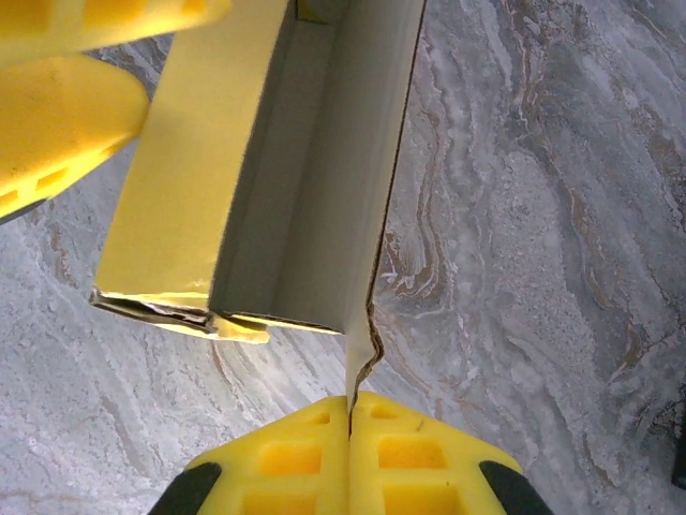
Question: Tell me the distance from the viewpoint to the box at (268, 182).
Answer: 12.9cm

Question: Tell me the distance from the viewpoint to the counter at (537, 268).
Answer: 27.7cm

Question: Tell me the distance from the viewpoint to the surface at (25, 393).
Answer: 20.6cm

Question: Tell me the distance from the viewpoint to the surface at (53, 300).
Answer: 21.4cm

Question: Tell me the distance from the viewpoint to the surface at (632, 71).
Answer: 31.8cm

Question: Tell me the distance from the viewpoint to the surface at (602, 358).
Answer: 27.8cm

